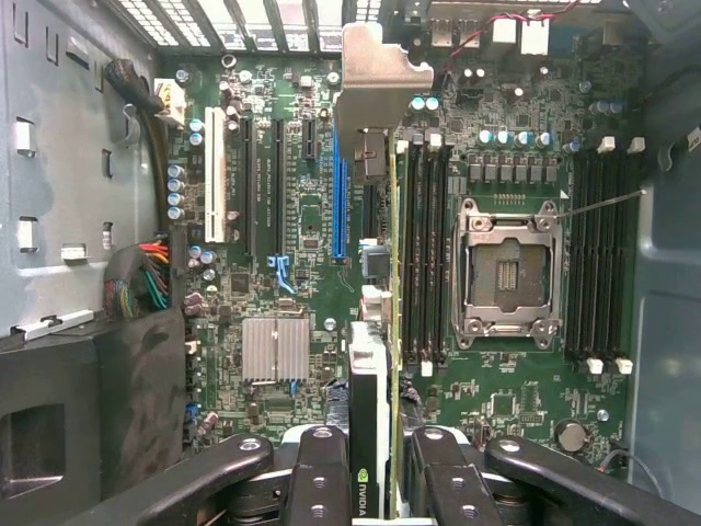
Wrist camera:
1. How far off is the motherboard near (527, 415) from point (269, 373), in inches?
Roughly 7.2 inches.
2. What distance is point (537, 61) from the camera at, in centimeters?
It's about 28.2 centimeters away.
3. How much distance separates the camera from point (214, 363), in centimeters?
Roughly 29.6 centimeters.
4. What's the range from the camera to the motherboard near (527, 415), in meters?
Maybe 0.304 meters.
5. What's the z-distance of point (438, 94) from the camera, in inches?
Roughly 11.3 inches.
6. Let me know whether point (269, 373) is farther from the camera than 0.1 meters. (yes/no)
Yes.
